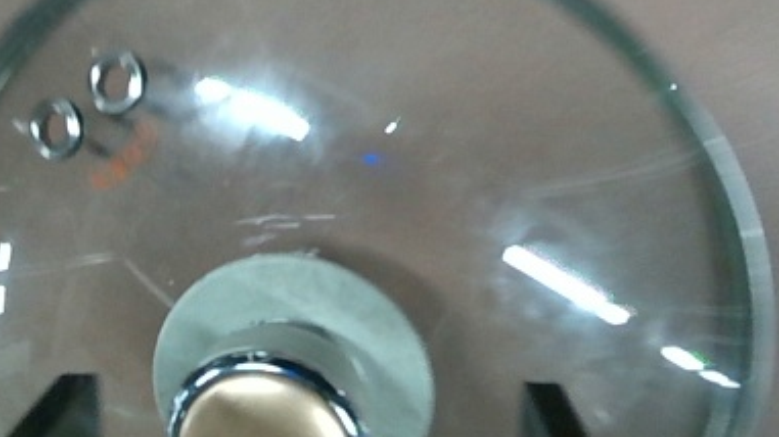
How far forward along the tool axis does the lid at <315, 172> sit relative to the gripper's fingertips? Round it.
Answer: Approx. 6 cm.
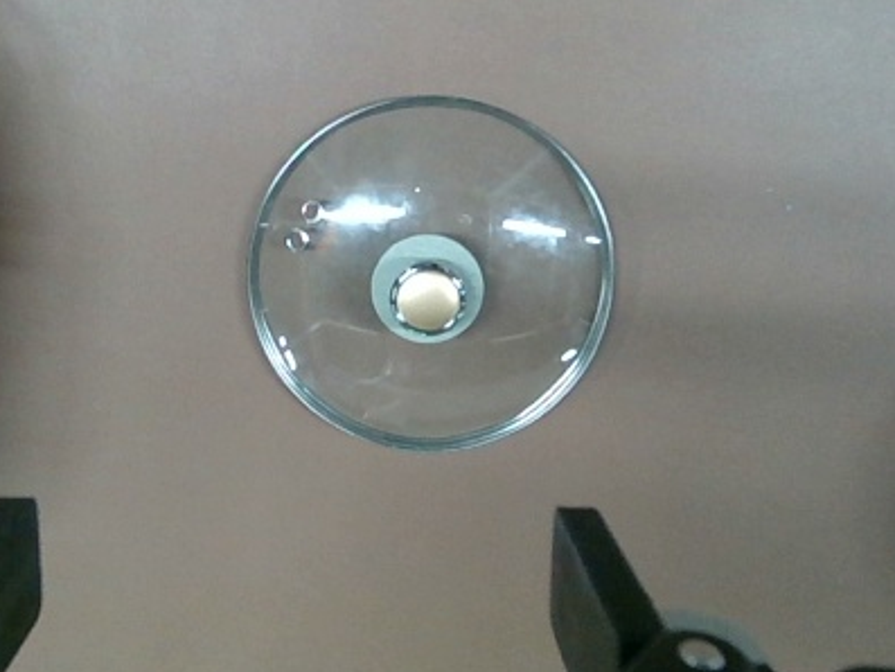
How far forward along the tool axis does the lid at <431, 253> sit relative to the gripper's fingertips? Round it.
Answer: Approx. 39 cm.
